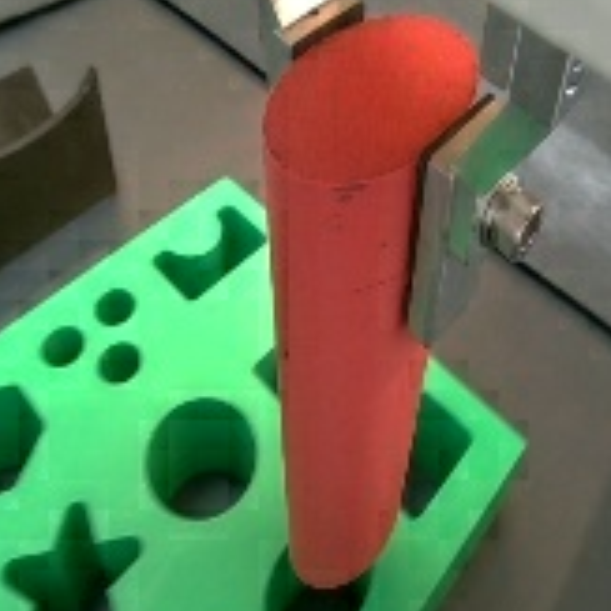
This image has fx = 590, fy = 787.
- So how far away from us is pixel (500, 522) in this picture?
- 317 mm.
- Say how far pixel (567, 234) is from pixel (301, 511).
- 313 mm.
- For this image, is pixel (582, 346) less than 900 mm away from the camera? Reply YES or NO.
- YES.
- From pixel (530, 597), how far is pixel (39, 526)?
- 240 mm.
- i need the depth for pixel (429, 331)
- 132 mm.
- Tell me the depth offset from pixel (530, 597) to pixel (567, 234).
- 124 mm.
- If I'm looking through this camera, how far away is pixel (39, 526)?
- 254 mm.
